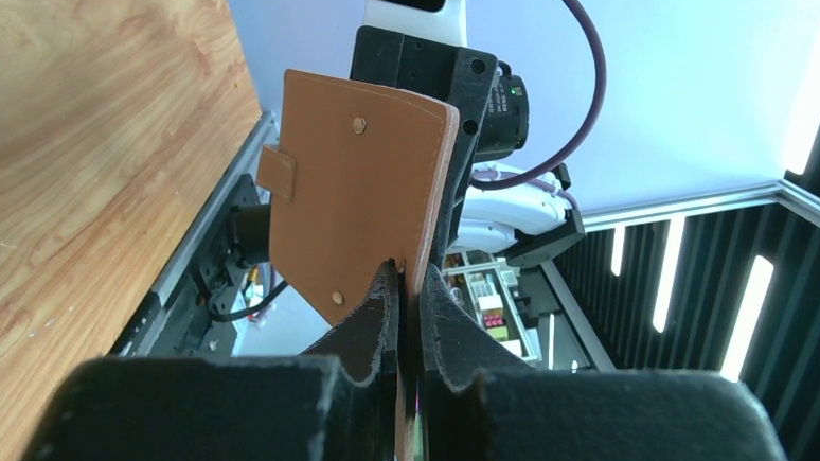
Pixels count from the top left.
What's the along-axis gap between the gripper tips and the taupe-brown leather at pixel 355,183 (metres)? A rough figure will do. 0.02
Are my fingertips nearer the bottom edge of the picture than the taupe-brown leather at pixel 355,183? yes
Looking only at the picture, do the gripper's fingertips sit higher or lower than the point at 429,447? higher
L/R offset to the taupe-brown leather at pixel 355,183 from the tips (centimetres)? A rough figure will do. left: 2
